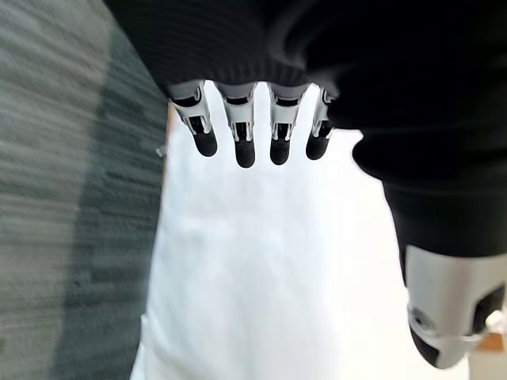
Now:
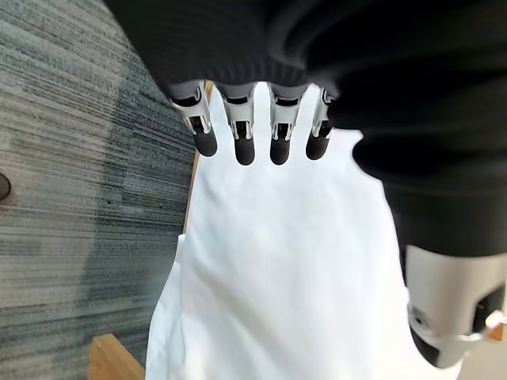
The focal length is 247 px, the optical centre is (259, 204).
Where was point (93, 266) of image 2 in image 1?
[63, 355]
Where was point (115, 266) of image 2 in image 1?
[86, 352]
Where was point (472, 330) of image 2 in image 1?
on the gripper
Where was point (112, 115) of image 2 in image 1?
[79, 200]
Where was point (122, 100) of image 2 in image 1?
[89, 185]
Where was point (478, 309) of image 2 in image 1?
on the gripper
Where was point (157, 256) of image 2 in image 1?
[132, 333]
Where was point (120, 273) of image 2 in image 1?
[92, 359]
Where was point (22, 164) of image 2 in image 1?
out of view
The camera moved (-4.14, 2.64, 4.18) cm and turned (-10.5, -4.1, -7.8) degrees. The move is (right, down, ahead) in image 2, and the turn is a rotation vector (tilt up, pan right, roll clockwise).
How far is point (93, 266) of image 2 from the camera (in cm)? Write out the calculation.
In image 1: (63, 355)
Lens distortion: small
Corrected for the turn = (63, 355) rotated by (10.5, 4.1, 7.8) degrees = (90, 270)
Parallax in y = 270 - 266 = 4 px, too small to triangulate
Depth: about 65.7 cm
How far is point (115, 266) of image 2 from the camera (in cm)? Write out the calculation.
In image 1: (86, 352)
Lens distortion: small
Corrected for the turn = (86, 352) rotated by (10.5, 4.1, 7.8) degrees = (110, 271)
Parallax in x = 110 - 115 = -5 px, too small to triangulate
Depth: about 69.9 cm
